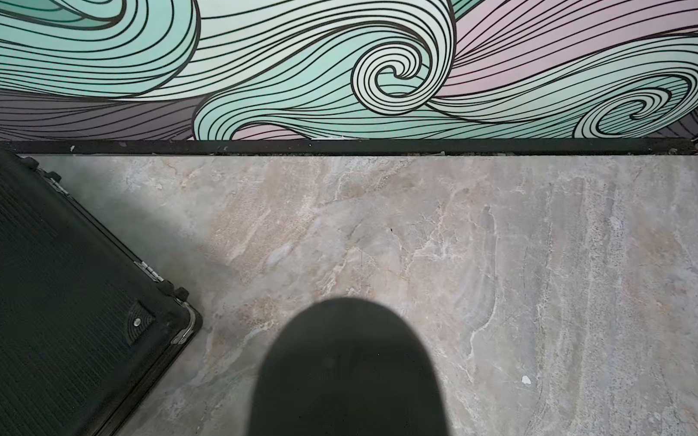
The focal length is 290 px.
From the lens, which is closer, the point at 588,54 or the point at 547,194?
the point at 588,54

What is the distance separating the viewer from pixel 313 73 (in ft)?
1.103

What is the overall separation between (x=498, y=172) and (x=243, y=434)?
15.81 inches

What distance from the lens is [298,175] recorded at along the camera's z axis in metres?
0.379

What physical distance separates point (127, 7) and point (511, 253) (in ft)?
1.542

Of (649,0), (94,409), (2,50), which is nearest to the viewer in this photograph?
(94,409)

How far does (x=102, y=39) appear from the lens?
29.2 centimetres

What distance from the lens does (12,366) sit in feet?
0.776

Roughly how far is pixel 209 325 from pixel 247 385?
7.0cm

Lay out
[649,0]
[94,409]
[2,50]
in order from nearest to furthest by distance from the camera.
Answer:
[94,409]
[649,0]
[2,50]

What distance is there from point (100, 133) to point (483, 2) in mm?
508

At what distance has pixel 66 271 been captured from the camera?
0.872ft

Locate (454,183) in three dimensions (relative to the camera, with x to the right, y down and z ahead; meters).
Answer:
(0.139, -0.043, 0.384)

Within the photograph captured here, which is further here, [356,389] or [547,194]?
[547,194]

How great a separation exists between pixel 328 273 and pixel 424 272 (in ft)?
0.359

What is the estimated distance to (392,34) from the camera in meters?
0.300

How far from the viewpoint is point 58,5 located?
0.263 m

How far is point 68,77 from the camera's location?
32.8 cm

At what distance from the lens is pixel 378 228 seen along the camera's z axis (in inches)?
13.98

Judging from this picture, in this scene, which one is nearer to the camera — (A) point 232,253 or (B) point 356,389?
(B) point 356,389

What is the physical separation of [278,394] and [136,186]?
295mm

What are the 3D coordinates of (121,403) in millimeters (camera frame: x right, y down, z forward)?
(-192, 145, 245)

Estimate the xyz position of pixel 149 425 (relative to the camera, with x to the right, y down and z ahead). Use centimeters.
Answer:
(-18.3, 17.7, 26.8)
